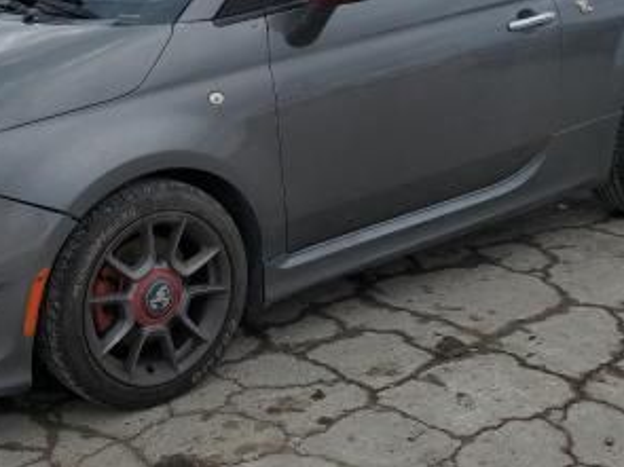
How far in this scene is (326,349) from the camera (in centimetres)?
359

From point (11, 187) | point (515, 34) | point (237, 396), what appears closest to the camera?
point (11, 187)

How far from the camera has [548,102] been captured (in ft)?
13.5

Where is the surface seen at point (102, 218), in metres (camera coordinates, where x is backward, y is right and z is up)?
(-2.90, -0.59, 0.04)

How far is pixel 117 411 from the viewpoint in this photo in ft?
10.3

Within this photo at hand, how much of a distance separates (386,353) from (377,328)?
0.20 metres

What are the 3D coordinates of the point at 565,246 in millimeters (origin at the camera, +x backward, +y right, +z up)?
(-4522, 1062, -46)

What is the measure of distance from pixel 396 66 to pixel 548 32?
2.69 ft

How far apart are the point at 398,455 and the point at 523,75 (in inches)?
65.9

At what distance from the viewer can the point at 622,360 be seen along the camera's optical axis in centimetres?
352

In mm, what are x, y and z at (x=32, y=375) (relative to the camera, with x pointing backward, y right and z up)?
(-3088, -829, -420)

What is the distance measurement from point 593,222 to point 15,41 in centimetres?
280

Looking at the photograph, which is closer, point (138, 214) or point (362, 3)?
point (138, 214)

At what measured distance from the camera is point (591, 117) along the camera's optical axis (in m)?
4.31

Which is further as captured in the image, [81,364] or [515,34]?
[515,34]

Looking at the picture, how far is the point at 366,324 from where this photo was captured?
3.78m

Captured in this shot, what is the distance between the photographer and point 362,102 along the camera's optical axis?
3471 millimetres

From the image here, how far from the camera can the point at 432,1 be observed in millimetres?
3694

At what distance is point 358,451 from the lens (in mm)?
2981

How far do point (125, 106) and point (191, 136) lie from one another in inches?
8.6

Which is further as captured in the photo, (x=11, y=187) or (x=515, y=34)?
(x=515, y=34)

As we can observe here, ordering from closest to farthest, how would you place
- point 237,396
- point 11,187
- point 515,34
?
point 11,187, point 237,396, point 515,34

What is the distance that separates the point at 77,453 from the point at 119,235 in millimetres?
623
